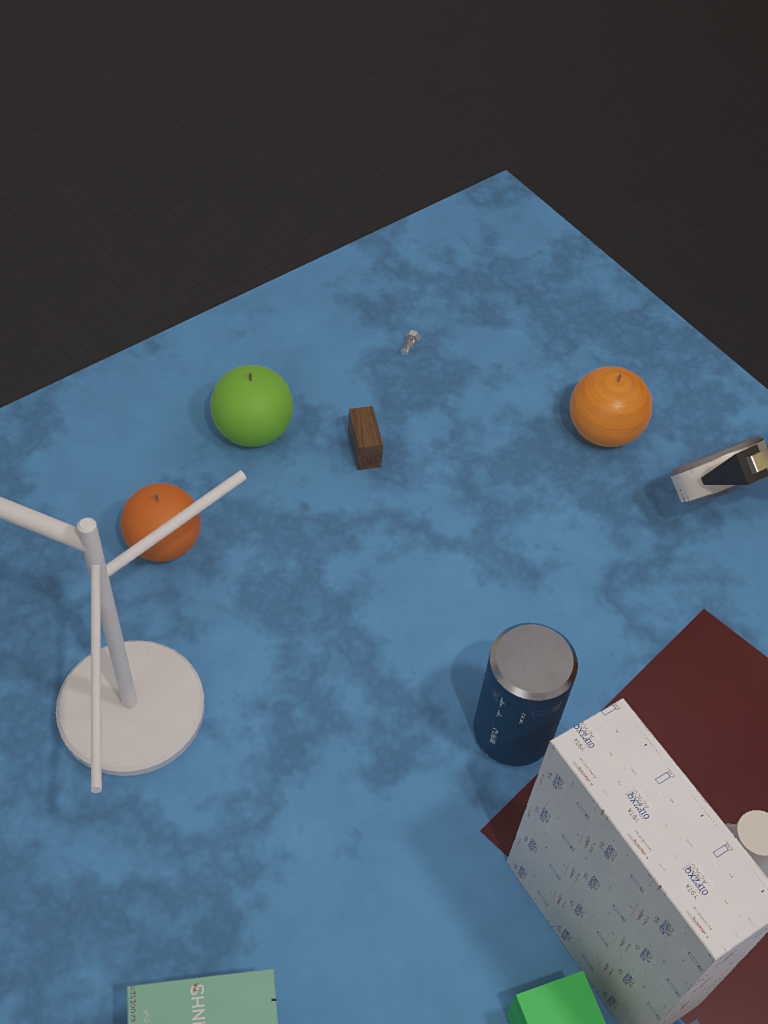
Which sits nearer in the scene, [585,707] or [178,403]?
[585,707]

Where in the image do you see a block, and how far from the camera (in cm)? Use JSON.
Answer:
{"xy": [365, 438], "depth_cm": 116.0}

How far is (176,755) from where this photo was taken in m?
0.993

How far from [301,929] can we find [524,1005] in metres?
0.175

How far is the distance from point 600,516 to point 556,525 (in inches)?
1.72

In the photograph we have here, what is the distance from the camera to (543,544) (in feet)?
3.740

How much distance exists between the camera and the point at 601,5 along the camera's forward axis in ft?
9.582

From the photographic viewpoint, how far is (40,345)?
7.233 feet

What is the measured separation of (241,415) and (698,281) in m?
1.489

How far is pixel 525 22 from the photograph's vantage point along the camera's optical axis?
2.864m

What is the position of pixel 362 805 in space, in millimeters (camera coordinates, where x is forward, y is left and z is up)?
(984, 17, -231)

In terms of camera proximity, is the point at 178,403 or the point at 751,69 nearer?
the point at 178,403

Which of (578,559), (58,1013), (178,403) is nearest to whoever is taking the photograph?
(58,1013)

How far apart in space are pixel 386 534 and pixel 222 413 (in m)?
0.186

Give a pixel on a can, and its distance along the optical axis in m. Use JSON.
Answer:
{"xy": [524, 693], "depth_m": 0.913}

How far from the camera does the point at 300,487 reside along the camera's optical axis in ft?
3.819

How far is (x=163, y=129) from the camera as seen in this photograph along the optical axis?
2.573 metres

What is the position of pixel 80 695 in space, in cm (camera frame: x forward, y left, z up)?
(101.2, 24.5, -14.8)

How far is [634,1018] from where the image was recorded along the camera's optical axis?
33.99 inches
